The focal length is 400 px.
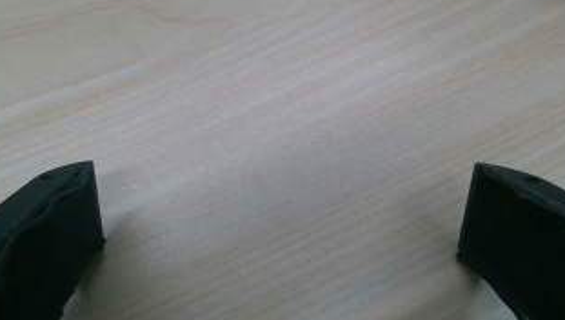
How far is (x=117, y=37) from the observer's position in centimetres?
12.6

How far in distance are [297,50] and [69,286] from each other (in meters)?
0.094

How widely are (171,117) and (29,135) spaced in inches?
1.63

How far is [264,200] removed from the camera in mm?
105

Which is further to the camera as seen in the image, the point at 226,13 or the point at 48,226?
the point at 226,13

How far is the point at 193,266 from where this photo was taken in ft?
0.314

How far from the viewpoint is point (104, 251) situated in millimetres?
96

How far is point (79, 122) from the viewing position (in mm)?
111

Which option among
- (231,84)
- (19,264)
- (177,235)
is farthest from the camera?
(231,84)

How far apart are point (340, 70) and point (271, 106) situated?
26 millimetres

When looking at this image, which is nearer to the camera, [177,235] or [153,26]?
[177,235]

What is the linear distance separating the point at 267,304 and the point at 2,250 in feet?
0.190

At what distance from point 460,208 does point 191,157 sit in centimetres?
7.3

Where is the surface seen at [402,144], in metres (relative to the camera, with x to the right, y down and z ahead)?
(0.034, -0.004, 0.115)

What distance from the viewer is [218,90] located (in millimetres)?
119

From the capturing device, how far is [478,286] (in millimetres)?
100

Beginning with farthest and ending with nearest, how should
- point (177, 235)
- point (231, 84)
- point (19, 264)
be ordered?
point (231, 84), point (177, 235), point (19, 264)

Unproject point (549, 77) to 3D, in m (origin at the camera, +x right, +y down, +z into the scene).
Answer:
(0.082, -0.026, 0.130)

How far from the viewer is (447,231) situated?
105 millimetres

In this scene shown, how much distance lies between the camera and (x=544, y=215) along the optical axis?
68mm

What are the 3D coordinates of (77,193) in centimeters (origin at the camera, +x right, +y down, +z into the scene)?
(-4.1, 0.7, 7.4)

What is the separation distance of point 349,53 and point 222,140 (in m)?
0.051
